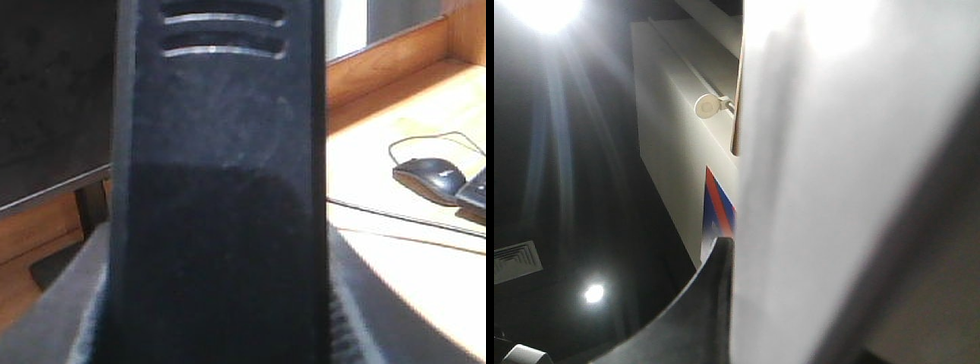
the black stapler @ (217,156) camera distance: 3.5 in
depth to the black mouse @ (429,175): 34.4 in
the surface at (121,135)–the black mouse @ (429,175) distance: 32.4 in
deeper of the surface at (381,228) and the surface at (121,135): the surface at (381,228)
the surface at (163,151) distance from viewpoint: 3.5 in
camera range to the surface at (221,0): 3.6 in
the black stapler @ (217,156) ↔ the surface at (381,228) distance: 30.1 in
